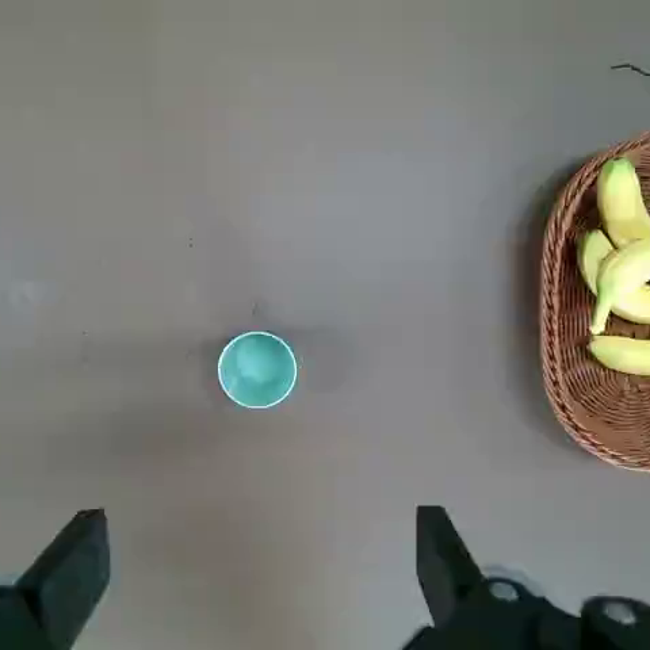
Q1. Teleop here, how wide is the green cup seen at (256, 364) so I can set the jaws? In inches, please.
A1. Approx. 3.3 inches.

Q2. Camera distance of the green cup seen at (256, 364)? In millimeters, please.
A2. Approx. 583 millimeters.

